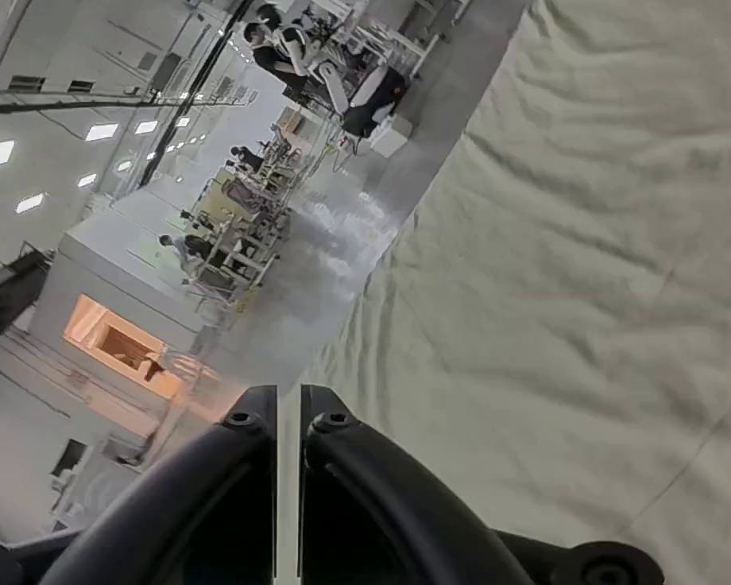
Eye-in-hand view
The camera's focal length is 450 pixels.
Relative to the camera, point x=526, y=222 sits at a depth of 58 cm.
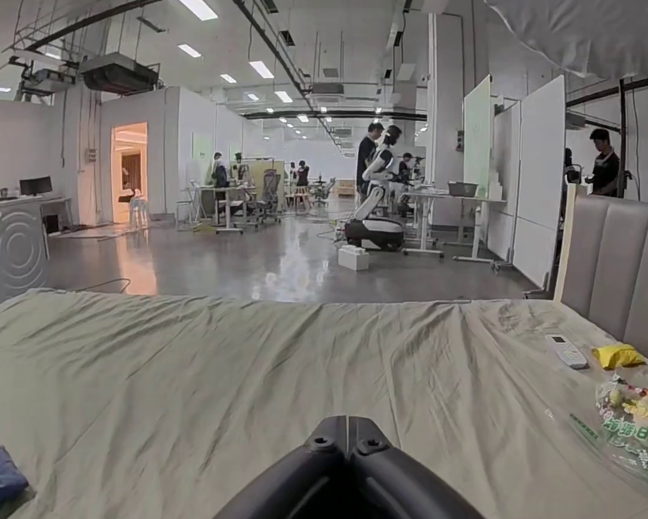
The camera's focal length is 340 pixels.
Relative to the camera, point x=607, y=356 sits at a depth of 51 cm.
